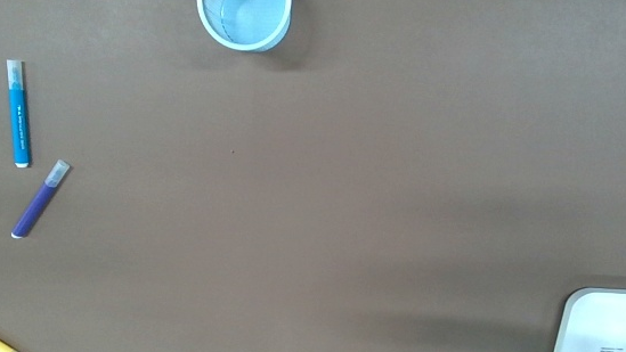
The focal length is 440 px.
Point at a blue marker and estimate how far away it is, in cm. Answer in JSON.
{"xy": [18, 112], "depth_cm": 55.1}
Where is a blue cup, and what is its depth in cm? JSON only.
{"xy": [245, 0], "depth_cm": 50.2}
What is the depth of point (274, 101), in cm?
53.8
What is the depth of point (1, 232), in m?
0.61
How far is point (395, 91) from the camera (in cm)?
52.5
